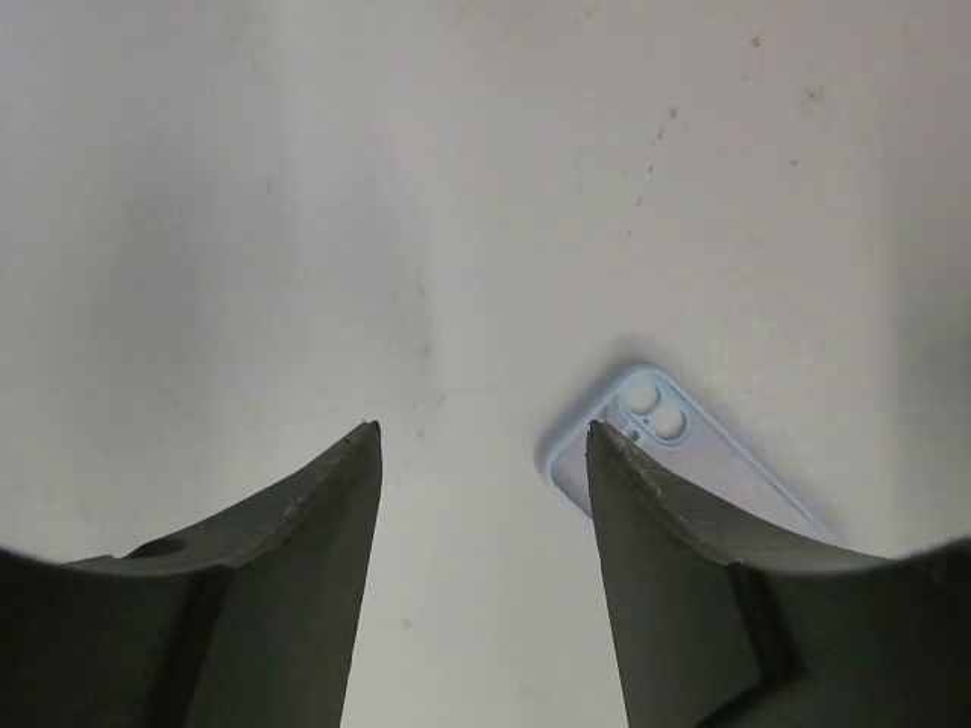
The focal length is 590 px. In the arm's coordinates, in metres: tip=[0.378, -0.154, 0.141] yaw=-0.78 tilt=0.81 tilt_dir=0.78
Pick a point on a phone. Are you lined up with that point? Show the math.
Phone: at (642, 402)
Spot straight below the gripper: (486, 381)
Error right in the picture ≈ 0.073 m
Error up in the picture ≈ -0.011 m
Picture right, in the arm's axes = (cos(yaw), sin(yaw)) = (cos(-0.78), sin(-0.78)) = (0.711, -0.703)
Picture up, in the arm's axes = (-sin(yaw), cos(yaw)) = (0.703, 0.711)
Move = error right * picture right + error up * picture up = 0.073 * (0.711, -0.703) + (-0.011) * (0.703, 0.711) = (0.044, -0.059) m
Goal = tip + move = (0.378, -0.154) + (0.044, -0.059) = (0.422, -0.213) m
Distance to move = sqrt(0.044^2 + (-0.059)^2) = 0.074 m
Lined up (within 0.02 m)? 0.074 >= 0.02, so no
